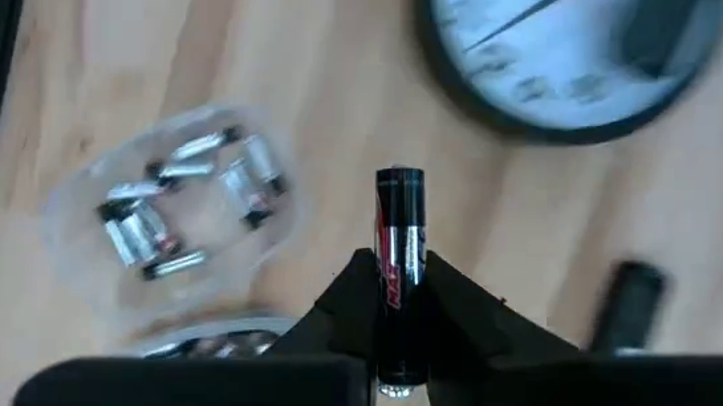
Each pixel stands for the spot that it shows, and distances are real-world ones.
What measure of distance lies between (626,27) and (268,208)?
268 mm

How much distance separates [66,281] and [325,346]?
0.330 m

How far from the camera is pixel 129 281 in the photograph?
0.315m

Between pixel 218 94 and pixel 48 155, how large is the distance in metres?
0.129

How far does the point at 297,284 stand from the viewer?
327mm

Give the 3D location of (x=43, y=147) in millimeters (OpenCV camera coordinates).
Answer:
(-228, -39, 302)

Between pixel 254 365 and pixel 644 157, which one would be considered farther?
pixel 644 157

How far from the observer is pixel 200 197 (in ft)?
1.013

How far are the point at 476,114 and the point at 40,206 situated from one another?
12.91 inches

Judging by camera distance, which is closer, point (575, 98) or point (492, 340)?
point (492, 340)

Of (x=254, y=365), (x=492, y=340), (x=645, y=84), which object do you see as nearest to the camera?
(x=254, y=365)

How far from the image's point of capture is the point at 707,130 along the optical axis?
0.346m

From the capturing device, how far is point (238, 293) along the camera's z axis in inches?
12.65

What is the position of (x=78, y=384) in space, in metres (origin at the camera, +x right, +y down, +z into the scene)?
(-0.023, 0.015, 0.035)

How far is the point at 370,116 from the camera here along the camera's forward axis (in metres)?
0.321

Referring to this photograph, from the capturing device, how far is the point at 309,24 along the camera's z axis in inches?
12.30

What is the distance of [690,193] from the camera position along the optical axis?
13.78 inches

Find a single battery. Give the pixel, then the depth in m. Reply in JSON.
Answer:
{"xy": [398, 240], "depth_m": 0.096}
